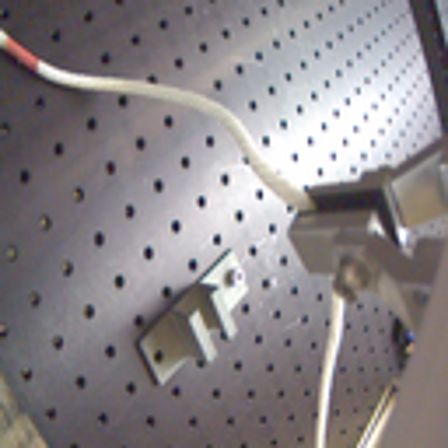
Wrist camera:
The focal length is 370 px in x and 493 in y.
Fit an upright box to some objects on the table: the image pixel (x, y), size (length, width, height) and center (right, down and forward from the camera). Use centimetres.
1. metal bracket: [183, 334], [8.9, 3.1, 2.9], [-1.3, 4.8, 24.9] cm

